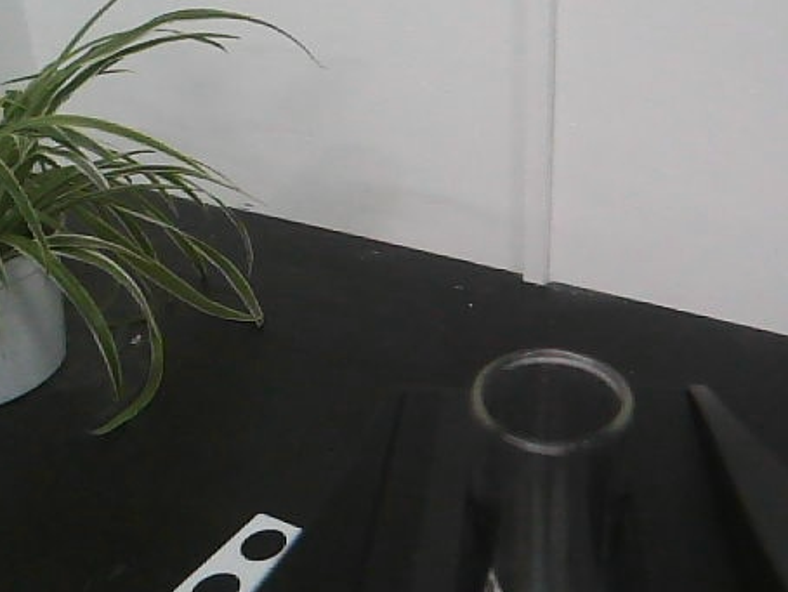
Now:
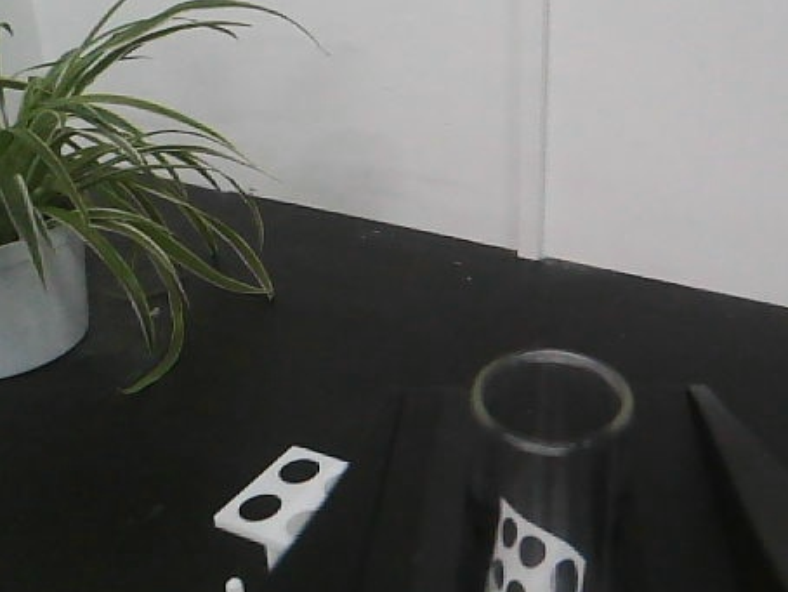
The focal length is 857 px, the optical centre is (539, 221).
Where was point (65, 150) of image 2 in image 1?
[38, 168]
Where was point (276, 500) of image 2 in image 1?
[236, 578]
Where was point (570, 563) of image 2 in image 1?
moved
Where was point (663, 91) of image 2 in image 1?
[678, 108]
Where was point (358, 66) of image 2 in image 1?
[355, 79]
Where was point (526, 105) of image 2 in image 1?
[532, 121]
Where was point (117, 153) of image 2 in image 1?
[89, 175]
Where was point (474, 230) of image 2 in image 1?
[477, 251]
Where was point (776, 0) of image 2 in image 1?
out of view
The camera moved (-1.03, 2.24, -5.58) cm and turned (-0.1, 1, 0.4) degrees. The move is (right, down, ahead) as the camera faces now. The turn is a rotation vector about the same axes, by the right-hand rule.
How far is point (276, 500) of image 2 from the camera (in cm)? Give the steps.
Match in image 1: (236, 578)
Lens distortion: small
With the camera's turn undone = (236, 578) rotated by (0.1, -1, -0.4) degrees = (222, 581)
Parallax in y = 581 - 500 = 81 px
Pixels from centre = 581 - 221 = 360 px
Depth = (focal length · move down - pixels from centre · move ahead) / parallax = (857 · 2.24 - 360 · (-5.58)) / 81 = (1919.68 - (-2008.8)) / 81 = 3928.48 / 81 = 48.5 cm
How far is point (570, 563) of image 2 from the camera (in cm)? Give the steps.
Match in image 1: it moved, so can't triangulate
Estimated depth ≈ 9.2 cm
